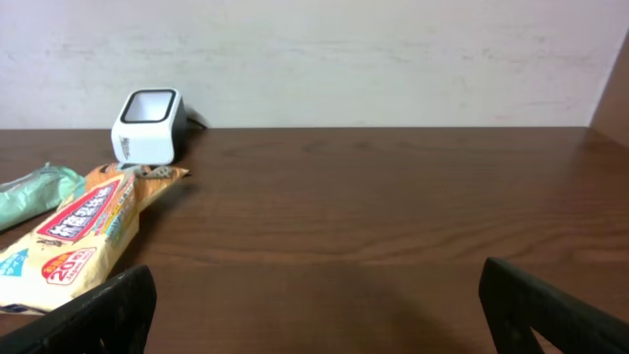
<question>How much left-right adjustment before the fingers are lined up with the white barcode scanner (centimeters)? Round it.</question>
<answer>24 to the left</answer>
<question>Is the green packet at a distance of less than 20 cm from the tips of the gripper fingers?</question>
<answer>Nope.</answer>
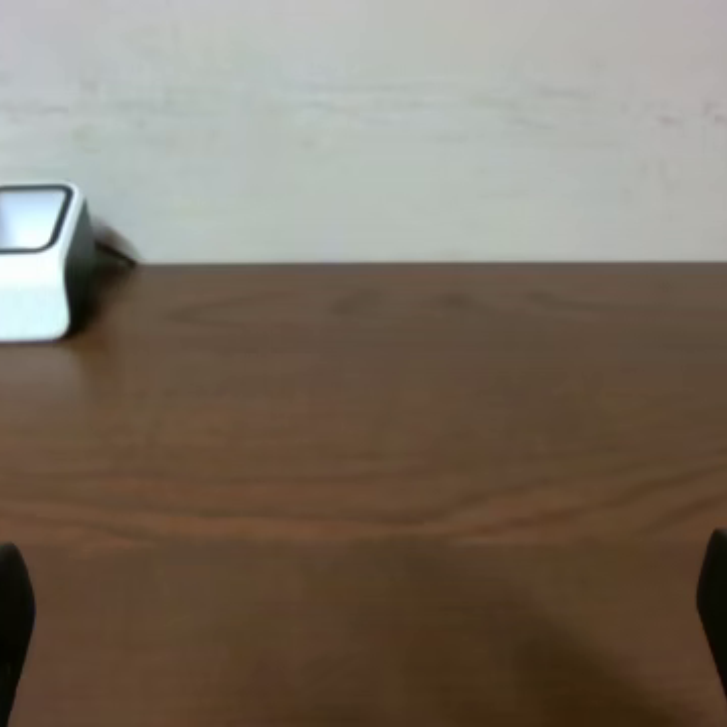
<question>How much left-right adjustment before the fingers are lined up with the white barcode scanner (centimeters)? Round it.</question>
<answer>24 to the left</answer>
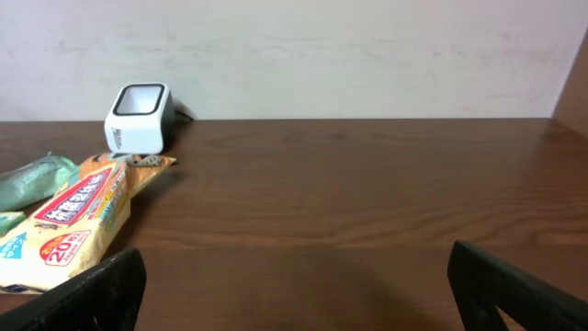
<question>How much left-right adjustment before the fingers are lined up with the green packet @ (x=29, y=184) (centimeters)? Round it.</question>
<answer>33 to the left</answer>
